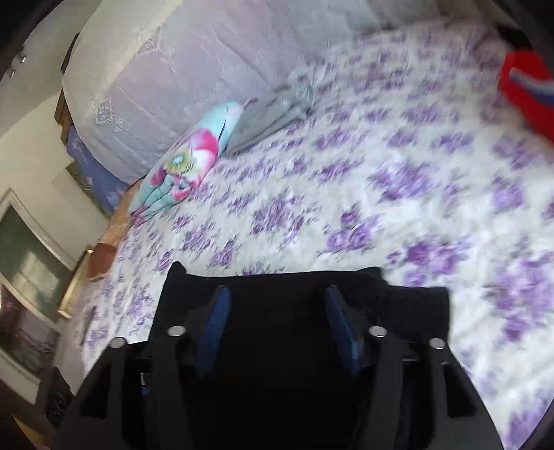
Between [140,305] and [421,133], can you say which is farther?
[140,305]

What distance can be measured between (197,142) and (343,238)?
0.51 m

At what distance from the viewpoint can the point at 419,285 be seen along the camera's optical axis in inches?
4.50

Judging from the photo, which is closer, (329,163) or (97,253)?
(329,163)

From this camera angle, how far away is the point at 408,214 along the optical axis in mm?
154

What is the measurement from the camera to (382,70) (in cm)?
35.5

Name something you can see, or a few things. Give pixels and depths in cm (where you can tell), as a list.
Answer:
- red garment [526, 90]
- pants [416, 305]: 10.6 cm

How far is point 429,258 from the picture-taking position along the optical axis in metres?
0.12

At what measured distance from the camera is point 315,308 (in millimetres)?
140

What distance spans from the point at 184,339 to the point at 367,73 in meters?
0.60

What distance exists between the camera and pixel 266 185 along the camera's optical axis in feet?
1.05

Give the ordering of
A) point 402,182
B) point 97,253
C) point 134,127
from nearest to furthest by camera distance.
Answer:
point 402,182 → point 97,253 → point 134,127

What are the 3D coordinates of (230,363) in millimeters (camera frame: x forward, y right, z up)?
(140, -37, -99)

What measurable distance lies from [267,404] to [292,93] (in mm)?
554

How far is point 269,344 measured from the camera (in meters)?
0.13

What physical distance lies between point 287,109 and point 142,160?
0.89 metres

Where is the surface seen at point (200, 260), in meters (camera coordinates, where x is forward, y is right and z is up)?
(0.291, -0.111, -0.036)

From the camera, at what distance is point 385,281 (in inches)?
4.99
